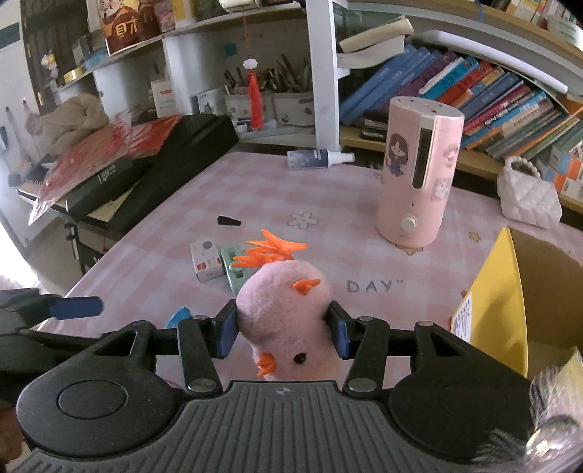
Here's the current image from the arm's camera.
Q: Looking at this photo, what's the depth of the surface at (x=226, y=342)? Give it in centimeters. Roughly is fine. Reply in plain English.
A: The surface at (x=226, y=342) is at a depth of 10 centimeters.
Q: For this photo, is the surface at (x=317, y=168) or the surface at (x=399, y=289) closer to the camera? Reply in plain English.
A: Comparing the surface at (x=317, y=168) with the surface at (x=399, y=289), the nearer to the camera is the surface at (x=399, y=289).
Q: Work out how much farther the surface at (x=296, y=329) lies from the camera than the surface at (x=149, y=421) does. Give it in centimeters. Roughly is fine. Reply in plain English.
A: The surface at (x=296, y=329) is farther from the camera than the surface at (x=149, y=421) by 7 centimeters.
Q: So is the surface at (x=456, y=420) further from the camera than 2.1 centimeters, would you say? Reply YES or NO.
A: YES
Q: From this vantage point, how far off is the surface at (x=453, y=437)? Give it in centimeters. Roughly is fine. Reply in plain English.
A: Measured from the camera, the surface at (x=453, y=437) is 3 centimeters away.
